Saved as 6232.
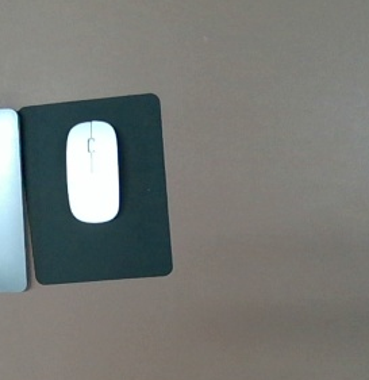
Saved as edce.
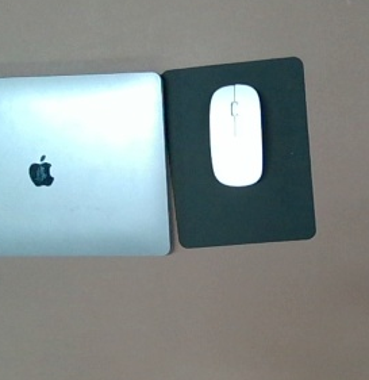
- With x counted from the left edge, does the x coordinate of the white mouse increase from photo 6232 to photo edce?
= yes
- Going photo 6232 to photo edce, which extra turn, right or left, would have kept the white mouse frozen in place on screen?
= right
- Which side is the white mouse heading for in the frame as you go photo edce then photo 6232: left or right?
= left
